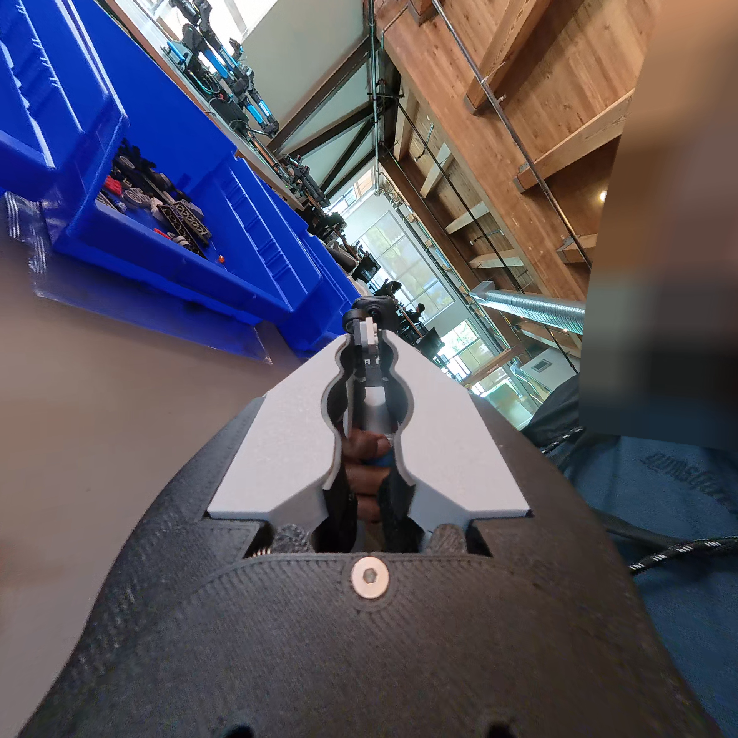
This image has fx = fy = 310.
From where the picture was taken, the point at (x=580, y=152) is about 303.7 centimeters away.
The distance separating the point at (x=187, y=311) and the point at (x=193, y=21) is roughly 222.3 centimeters.
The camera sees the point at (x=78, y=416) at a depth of 15.7 centimeters.
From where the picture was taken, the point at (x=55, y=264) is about 20.4 centimeters away.
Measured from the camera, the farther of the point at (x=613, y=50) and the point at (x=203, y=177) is the point at (x=613, y=50).
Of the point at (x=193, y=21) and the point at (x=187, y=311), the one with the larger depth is the point at (x=193, y=21).
